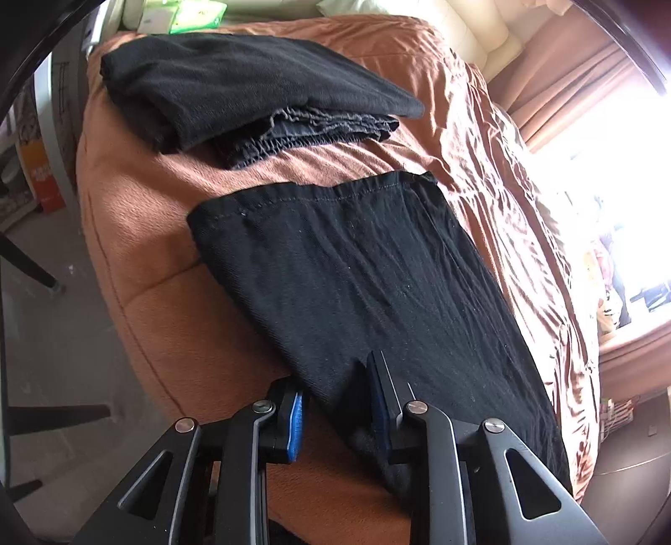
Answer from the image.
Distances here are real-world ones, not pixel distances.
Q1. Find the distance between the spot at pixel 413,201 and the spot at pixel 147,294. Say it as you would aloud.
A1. Twenty-two centimetres

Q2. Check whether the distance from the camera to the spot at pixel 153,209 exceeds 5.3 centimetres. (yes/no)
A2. Yes

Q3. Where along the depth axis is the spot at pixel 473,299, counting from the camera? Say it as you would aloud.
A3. Twenty-two centimetres

